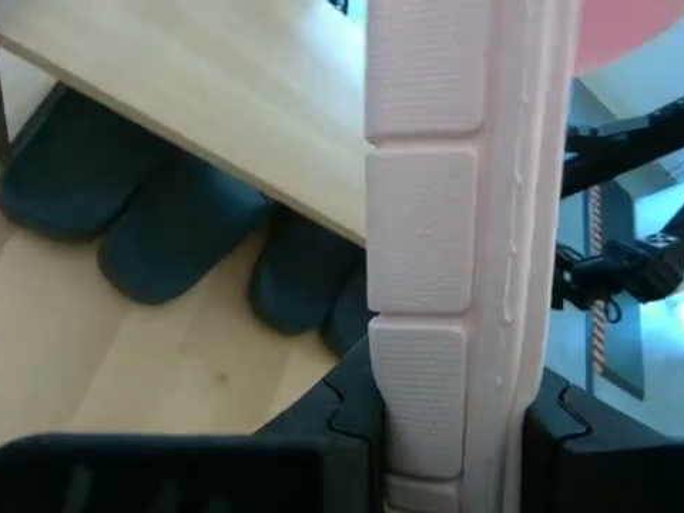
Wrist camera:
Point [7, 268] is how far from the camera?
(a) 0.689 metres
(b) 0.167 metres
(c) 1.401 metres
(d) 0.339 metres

(d)

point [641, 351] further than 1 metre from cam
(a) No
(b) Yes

(b)

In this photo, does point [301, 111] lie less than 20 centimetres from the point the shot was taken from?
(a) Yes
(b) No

(b)

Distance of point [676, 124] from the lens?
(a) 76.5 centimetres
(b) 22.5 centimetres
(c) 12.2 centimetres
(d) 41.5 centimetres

(d)

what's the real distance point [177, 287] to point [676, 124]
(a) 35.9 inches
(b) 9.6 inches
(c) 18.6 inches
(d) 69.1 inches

(c)

